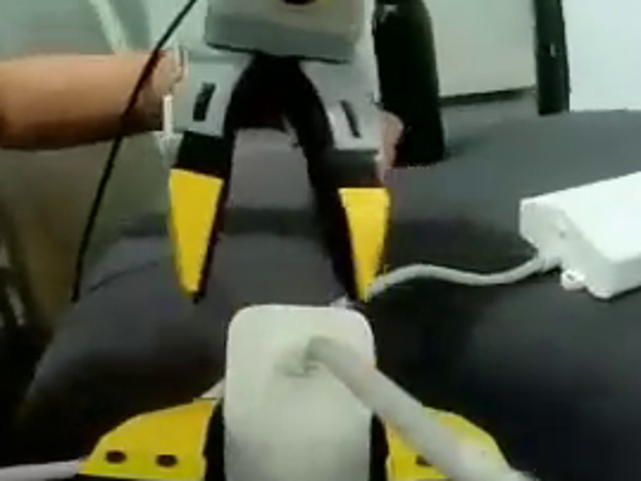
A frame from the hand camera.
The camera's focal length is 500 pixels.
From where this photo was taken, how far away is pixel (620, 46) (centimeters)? Somewhere near 66.0 centimeters.
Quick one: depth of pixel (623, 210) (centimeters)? Pixel (623, 210) sits about 26.4 centimeters away.
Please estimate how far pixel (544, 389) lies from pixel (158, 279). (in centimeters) Just about 25.4 centimeters.
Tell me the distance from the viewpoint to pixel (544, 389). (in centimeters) Close to 19.6 centimeters.
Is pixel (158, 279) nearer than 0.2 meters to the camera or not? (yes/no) no
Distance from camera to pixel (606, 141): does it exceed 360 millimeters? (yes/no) yes
